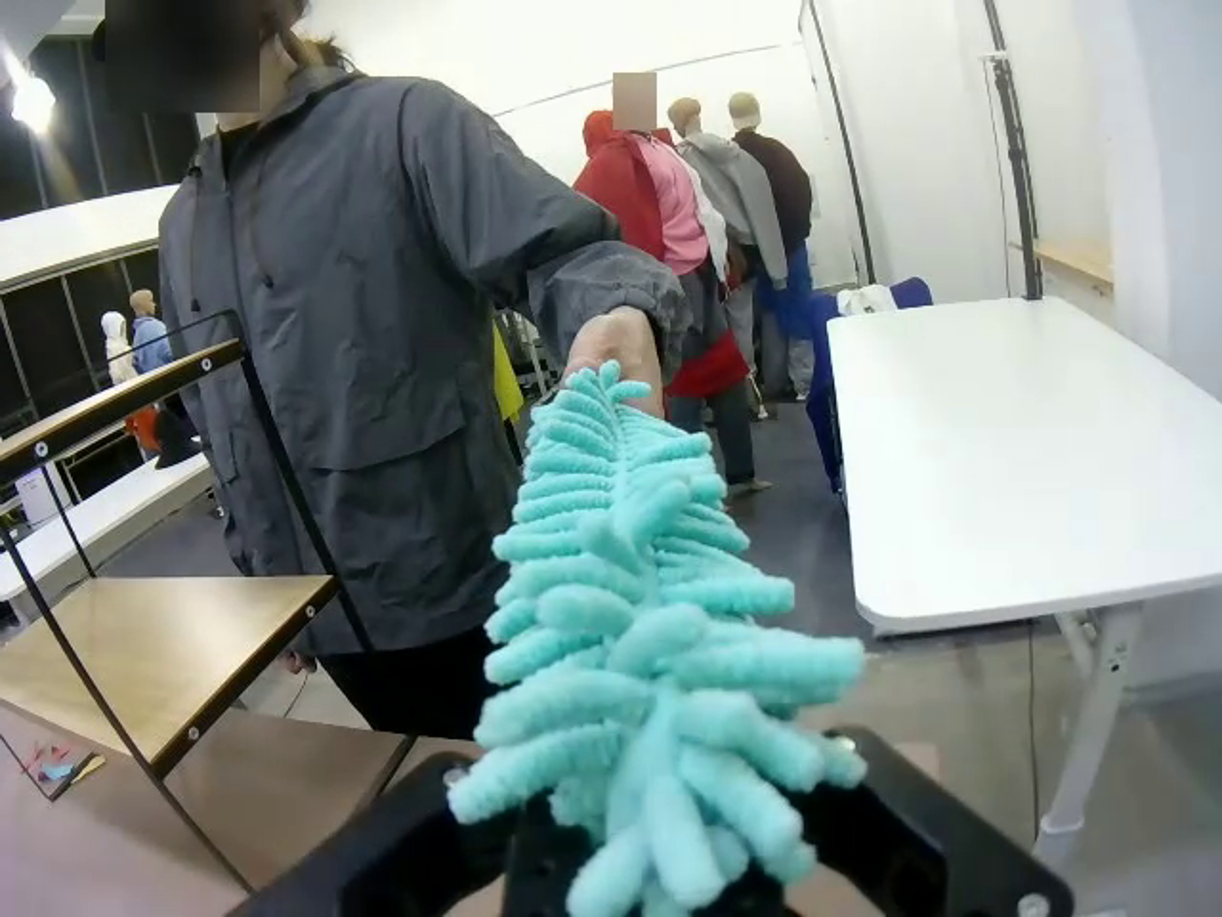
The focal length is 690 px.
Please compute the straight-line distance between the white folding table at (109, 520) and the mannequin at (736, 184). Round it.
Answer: approximately 110 inches
